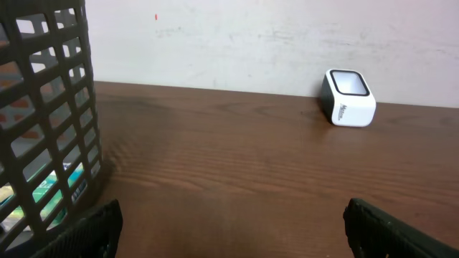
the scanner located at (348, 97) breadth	4.7 in.
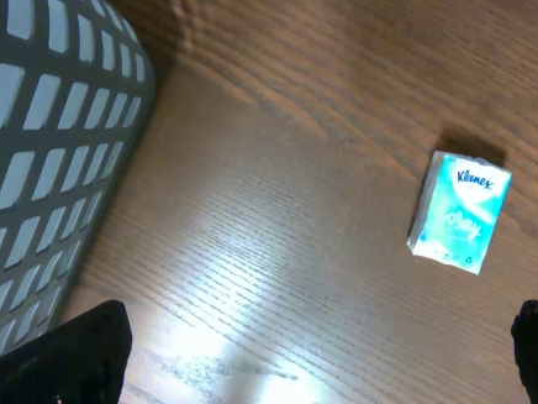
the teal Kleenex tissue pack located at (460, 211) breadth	2.2 in.
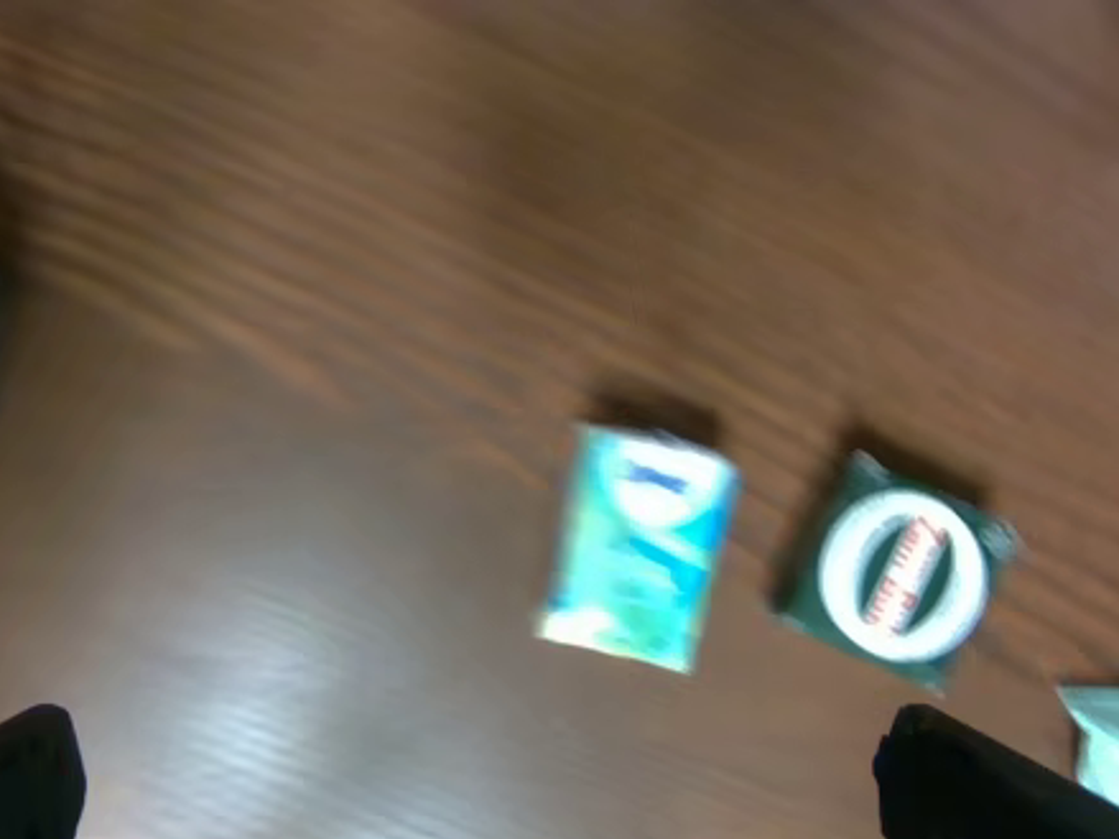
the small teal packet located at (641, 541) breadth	2.2 in.
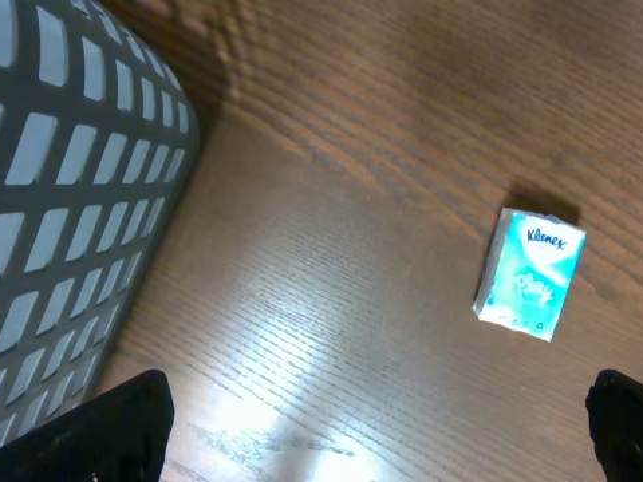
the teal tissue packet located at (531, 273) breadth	2.2 in.
